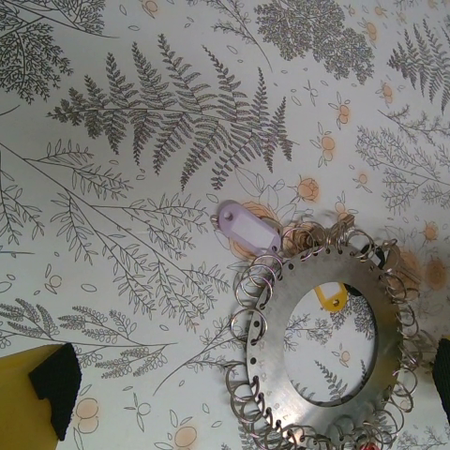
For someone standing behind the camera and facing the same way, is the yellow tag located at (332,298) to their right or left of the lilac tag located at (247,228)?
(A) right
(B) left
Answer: A
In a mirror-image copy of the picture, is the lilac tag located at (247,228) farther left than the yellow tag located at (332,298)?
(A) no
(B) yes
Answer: A
